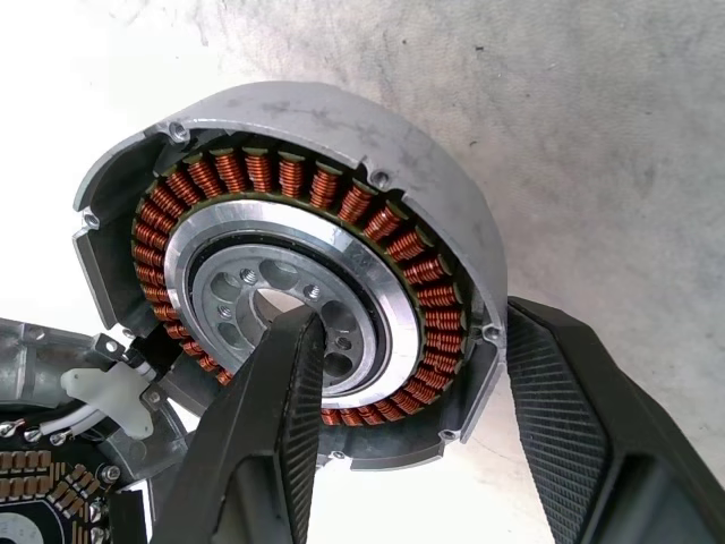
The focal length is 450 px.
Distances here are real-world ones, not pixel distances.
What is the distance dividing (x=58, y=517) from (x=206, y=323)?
5.2cm

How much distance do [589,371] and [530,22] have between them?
70 mm

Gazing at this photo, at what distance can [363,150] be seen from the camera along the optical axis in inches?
2.87

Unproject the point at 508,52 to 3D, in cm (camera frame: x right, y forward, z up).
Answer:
(3.3, 9.5, 4.7)

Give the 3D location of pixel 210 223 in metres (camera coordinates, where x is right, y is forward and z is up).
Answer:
(-0.030, 0.091, 0.010)

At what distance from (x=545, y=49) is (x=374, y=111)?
40mm

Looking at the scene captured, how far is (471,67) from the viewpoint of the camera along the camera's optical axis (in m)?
0.100

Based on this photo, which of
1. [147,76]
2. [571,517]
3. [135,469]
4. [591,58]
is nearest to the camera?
[571,517]

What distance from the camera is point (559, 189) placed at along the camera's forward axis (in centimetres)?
10.5

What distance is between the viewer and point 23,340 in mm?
102

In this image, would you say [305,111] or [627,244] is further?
[627,244]

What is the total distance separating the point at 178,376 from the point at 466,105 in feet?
0.351

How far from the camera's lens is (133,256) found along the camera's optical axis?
0.367 ft

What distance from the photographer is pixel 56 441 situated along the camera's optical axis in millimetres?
101

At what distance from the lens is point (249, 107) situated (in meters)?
0.078

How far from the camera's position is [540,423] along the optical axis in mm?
78

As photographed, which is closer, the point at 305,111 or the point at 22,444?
the point at 305,111

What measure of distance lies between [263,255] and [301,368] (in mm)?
26

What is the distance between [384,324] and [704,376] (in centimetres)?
8.7

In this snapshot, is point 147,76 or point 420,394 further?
point 147,76

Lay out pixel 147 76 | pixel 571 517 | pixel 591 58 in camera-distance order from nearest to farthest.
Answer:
pixel 571 517
pixel 591 58
pixel 147 76

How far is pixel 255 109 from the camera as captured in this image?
0.252 ft

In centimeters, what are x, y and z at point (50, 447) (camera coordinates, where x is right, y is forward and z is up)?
(-6.9, 10.0, -4.0)
